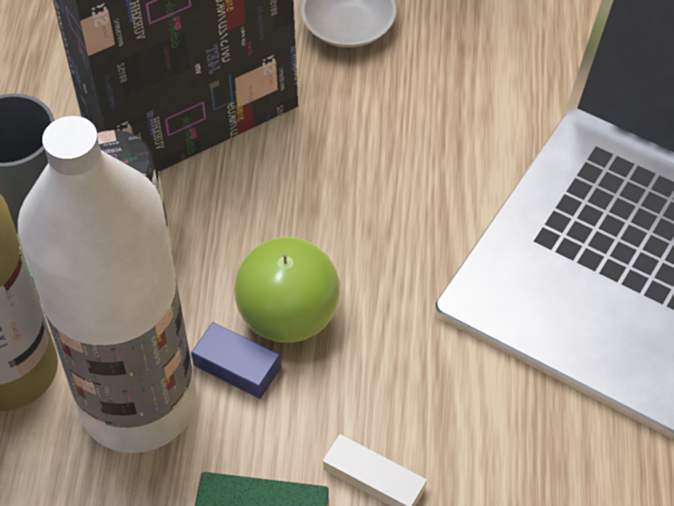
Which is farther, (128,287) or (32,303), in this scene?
(32,303)

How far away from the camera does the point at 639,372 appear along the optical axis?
3.455 ft

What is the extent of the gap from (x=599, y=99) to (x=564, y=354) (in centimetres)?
23.2

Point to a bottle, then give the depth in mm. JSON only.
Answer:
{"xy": [109, 291], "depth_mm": 854}

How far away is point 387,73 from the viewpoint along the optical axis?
1.232 meters

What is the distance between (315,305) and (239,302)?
5.8cm

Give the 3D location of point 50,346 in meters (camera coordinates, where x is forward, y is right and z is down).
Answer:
(1.049, -0.211, 0.069)

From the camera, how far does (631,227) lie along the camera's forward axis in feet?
3.690

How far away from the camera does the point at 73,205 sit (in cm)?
81.7

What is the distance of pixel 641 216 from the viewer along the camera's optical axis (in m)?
1.131

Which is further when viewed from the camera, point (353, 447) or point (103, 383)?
point (353, 447)

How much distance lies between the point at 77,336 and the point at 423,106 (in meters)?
0.430

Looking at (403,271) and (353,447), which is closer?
(353,447)

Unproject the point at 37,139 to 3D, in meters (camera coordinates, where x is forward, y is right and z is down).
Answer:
(1.148, -0.242, -0.091)

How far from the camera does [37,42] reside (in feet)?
4.117

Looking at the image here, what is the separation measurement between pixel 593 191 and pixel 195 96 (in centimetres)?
32.8

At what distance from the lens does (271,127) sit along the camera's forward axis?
47.23 inches

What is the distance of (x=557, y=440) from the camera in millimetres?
1036
